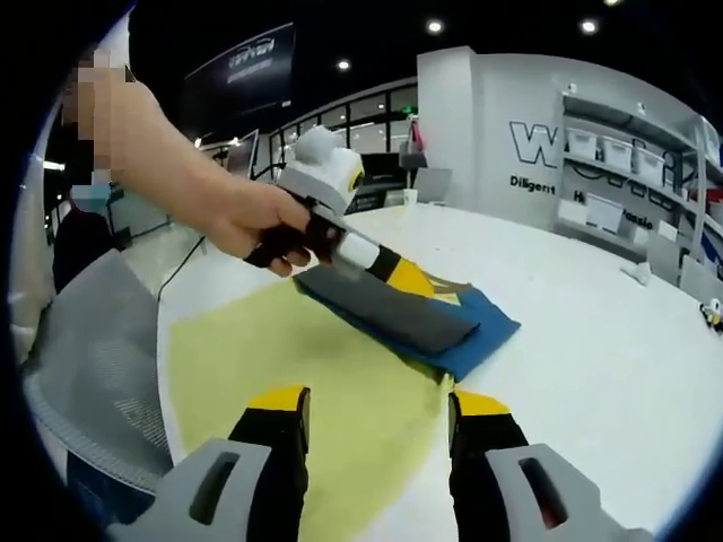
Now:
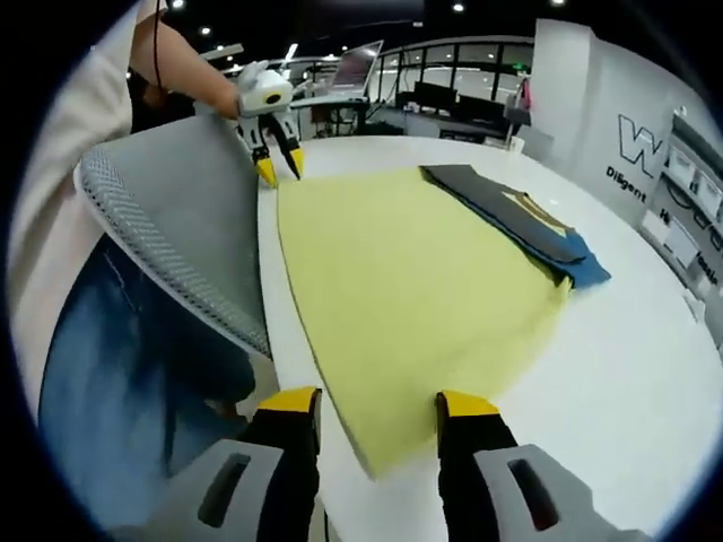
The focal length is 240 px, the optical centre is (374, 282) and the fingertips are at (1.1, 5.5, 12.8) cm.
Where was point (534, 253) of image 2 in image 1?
[409, 354]
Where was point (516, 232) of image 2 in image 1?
[390, 331]
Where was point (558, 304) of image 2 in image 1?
[436, 412]
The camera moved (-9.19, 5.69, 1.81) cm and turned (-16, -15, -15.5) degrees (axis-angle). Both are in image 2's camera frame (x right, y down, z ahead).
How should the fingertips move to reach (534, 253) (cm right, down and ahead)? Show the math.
Match in image 1: (409, 354)
Lens distortion: too large to triangulate
Estimated depth: about 22.7 cm
Right of the camera: about 18.2 cm
Down from the camera: about -3.3 cm
From the fingertips = (right, down, depth) - fingertips = (18.2, -3.3, 22.7) - (1.1, 5.5, 12.8) = (17.1, -8.8, 9.9) cm
Is that point where the fingertips would close? no
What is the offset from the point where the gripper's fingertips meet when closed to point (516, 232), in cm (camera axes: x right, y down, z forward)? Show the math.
Match in image 1: (390, 331)
Lens distortion: too large to triangulate
Estimated depth: about 26.0 cm
Right of the camera: about 18.0 cm
Down from the camera: about -6.4 cm
From the fingertips = (right, down, depth) - fingertips = (18.0, -6.4, 26.0) - (1.1, 5.5, 12.8) = (16.9, -11.9, 13.2) cm
Is that point where the fingertips would close? no
